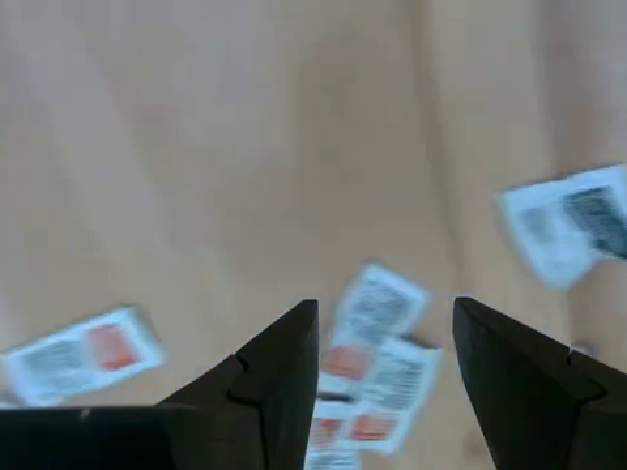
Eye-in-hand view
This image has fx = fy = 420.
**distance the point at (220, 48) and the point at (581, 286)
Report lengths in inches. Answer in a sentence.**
I'd say 6.9 inches.

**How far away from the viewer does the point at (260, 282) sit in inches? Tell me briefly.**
About 7.0 inches from the camera.

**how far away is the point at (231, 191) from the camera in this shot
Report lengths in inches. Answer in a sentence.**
The point at (231, 191) sits about 6.6 inches away.

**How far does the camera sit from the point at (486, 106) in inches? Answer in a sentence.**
It's about 6.2 inches away.

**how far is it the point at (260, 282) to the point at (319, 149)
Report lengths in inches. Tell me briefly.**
Roughly 2.4 inches in a straight line.

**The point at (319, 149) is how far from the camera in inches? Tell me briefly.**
Looks like 6.4 inches.

